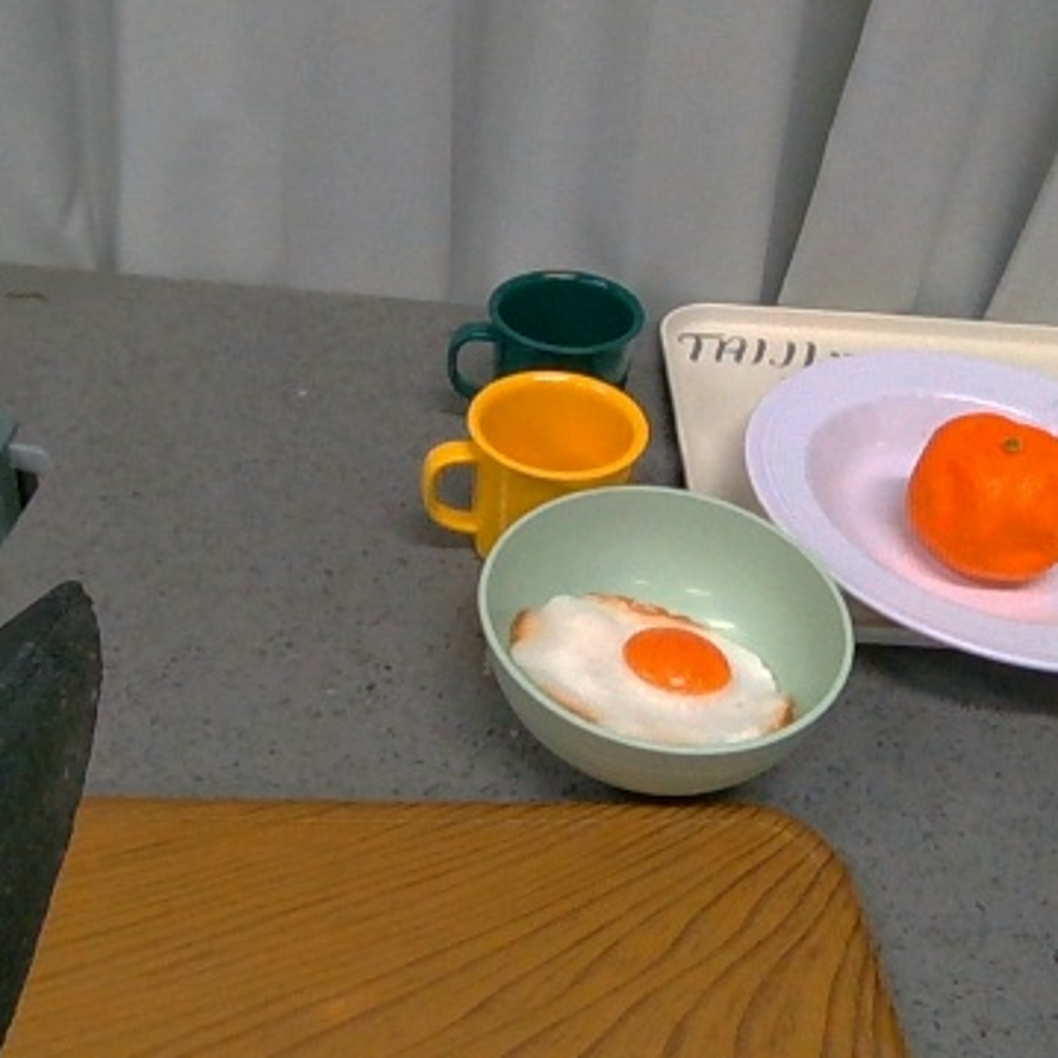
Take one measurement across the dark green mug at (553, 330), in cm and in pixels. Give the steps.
True size ≈ 9.4 cm
Edge pixels: (452, 338), (643, 323)
Size in the image = √((643 - 452)² + (338 - 323)²) = 192 px
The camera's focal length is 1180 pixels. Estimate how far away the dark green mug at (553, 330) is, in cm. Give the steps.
Depth = focal length · true size / size in the image = 1180 · 9.4 / 192 = 57.8 cm
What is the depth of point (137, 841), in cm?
38.0
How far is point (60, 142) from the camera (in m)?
0.697
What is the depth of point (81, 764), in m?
0.095
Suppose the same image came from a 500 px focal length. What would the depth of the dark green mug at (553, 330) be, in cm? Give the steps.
Depth = focal length · true size / size in the image = 500 · 9.4 / 192 = 24.5 cm
